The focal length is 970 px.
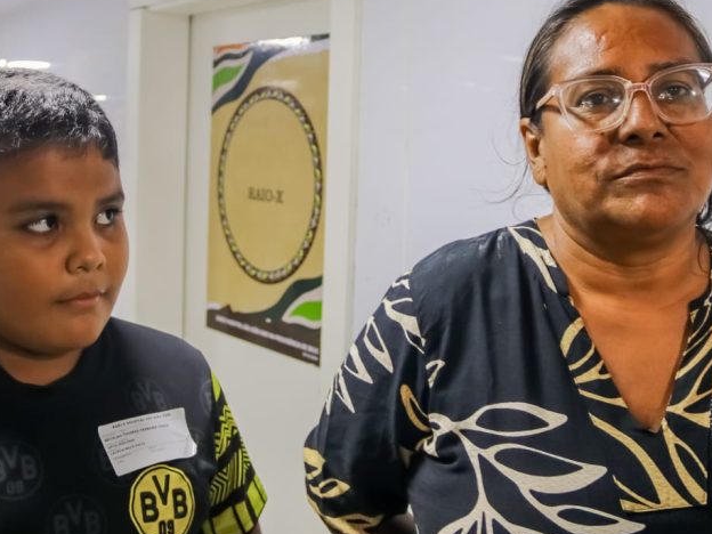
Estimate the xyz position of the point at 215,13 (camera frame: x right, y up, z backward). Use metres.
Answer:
(-0.44, 0.79, -3.04)

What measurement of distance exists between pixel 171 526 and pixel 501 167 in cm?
106

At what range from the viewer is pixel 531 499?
112 centimetres

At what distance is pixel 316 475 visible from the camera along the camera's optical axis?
137cm

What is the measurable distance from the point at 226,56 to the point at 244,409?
1086 mm

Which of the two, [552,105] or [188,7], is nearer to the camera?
[552,105]

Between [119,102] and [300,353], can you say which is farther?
[119,102]

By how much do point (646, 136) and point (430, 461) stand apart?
0.49m

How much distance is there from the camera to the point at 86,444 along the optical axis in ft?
3.48

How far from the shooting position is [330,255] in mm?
2337

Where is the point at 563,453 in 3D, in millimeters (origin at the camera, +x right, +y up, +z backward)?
(239, -215, -1112)

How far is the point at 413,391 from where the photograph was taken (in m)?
1.26

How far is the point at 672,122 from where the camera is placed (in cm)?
112

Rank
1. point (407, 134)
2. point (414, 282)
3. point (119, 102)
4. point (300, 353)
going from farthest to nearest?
point (119, 102) > point (300, 353) > point (407, 134) > point (414, 282)

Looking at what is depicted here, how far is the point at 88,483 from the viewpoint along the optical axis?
3.45ft

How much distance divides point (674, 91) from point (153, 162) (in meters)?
2.27

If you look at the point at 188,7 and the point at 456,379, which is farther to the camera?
the point at 188,7

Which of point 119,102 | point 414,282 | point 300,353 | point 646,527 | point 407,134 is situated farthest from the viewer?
point 119,102

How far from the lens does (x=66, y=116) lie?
103 cm

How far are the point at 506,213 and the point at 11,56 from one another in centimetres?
280

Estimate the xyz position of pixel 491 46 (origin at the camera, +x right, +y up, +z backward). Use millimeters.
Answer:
(268, 437, -1919)

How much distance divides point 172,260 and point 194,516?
2.17 metres

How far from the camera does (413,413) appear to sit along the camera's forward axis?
1262 mm
